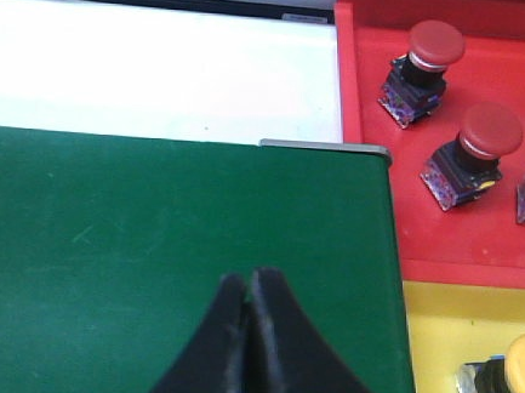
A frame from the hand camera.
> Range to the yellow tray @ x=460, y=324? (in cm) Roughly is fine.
The z-distance from the camera to the yellow tray @ x=460, y=324 is 37 centimetres.
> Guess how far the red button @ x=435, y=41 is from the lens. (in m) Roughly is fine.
The red button @ x=435, y=41 has a depth from the camera of 0.39 metres.
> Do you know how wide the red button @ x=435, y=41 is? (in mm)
The red button @ x=435, y=41 measures 34 millimetres across.
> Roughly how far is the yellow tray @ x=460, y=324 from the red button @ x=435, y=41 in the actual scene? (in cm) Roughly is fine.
The direct distance between the yellow tray @ x=460, y=324 and the red button @ x=435, y=41 works out to 18 centimetres.
